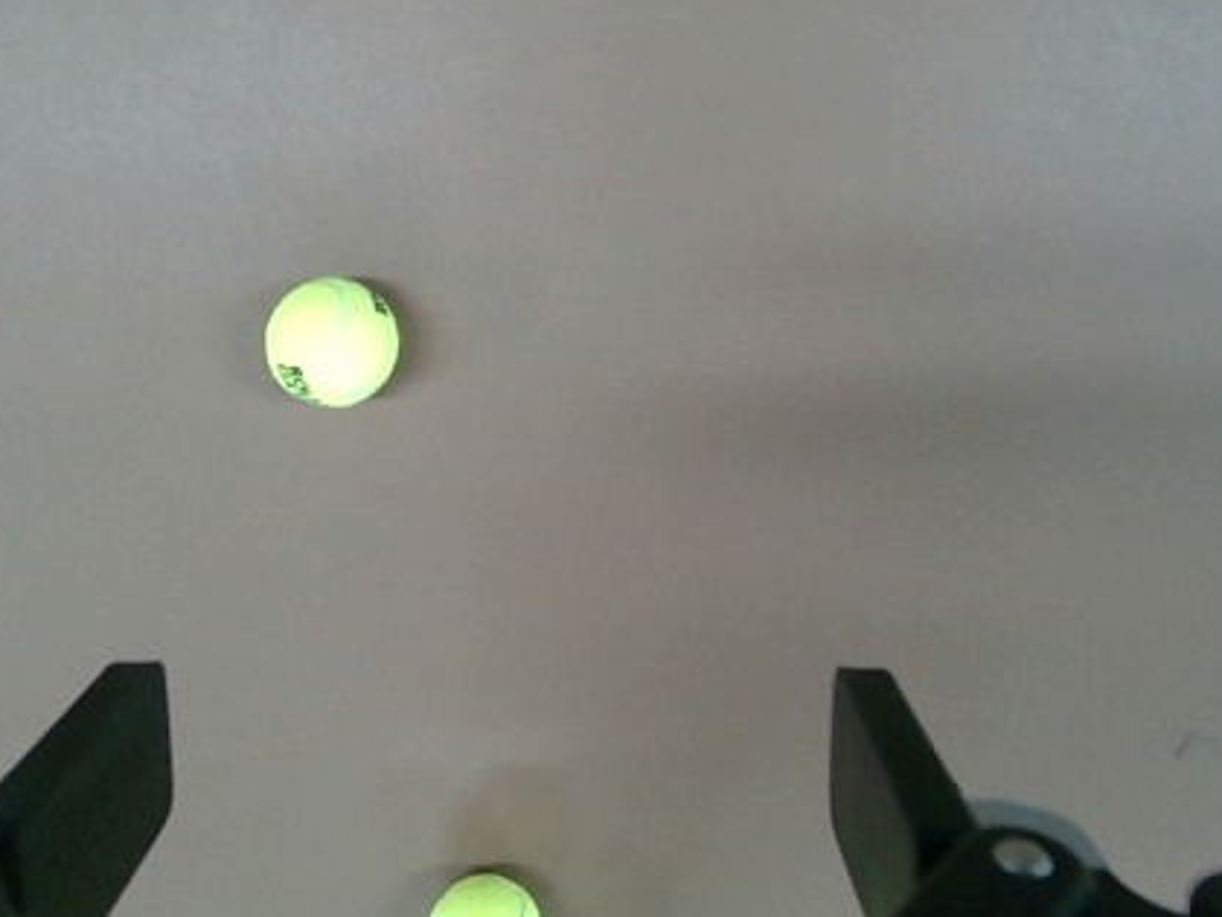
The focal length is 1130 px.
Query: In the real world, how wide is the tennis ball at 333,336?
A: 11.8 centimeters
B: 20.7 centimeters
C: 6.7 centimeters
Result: C
